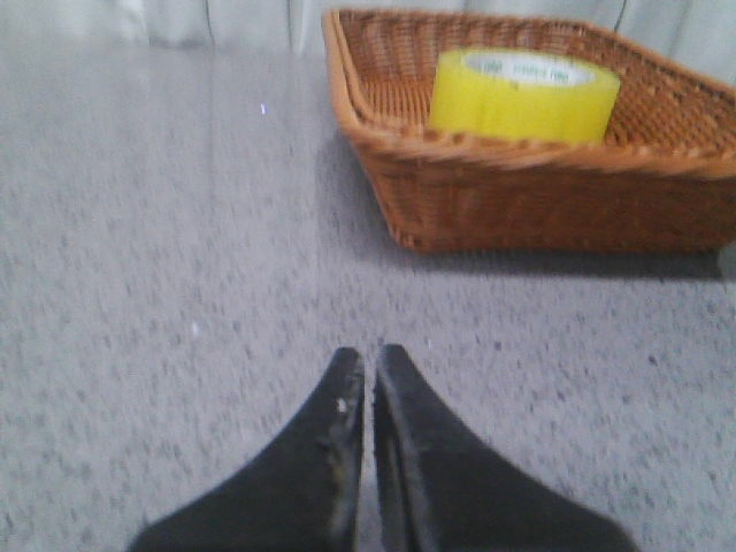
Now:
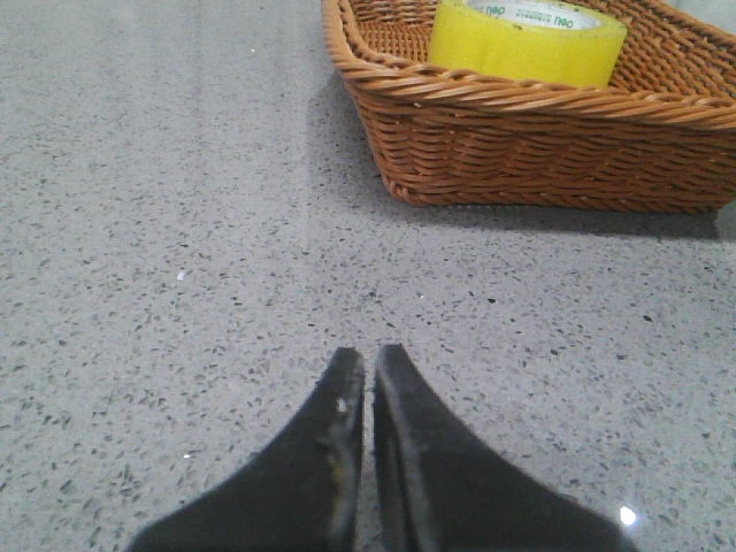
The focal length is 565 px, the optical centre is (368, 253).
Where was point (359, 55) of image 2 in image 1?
[363, 119]
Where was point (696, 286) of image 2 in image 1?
[700, 328]
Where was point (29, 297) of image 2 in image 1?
[49, 350]
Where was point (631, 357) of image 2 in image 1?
[637, 399]
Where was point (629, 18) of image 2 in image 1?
[623, 70]
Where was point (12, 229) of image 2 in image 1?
[33, 285]
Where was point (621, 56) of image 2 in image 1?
[617, 105]
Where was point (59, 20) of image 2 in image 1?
[79, 86]
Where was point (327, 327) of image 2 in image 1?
hidden
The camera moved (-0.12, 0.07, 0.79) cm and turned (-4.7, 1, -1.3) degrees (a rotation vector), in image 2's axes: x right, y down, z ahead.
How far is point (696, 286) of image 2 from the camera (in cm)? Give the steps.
Same point in image 1: (700, 328)
Lens distortion: small
Corrected for the turn = (700, 328) rotated by (4.7, -1, 1.3) degrees = (683, 288)
Disparity in x = 683 - 696 = -13 px
Pixels from centre = 683 - 368 = 315 px
Depth = (focal length × move right - pixels from centre × move ahead) / disparity = (565 × (-0.12) - 315 × 0.79) / (-13) = (-67.8 - 248.85) / (-13) = -316.65 / (-13) = 24.4 cm
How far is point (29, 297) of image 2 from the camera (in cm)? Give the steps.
Same point in image 1: (49, 350)
Lens distortion: small
Corrected for the turn = (49, 350) rotated by (4.7, -1, 1.3) degrees = (38, 296)
Disparity in x = 38 - 29 = 9 px, too small to triangulate
Estimated depth ≈ 18.7 cm
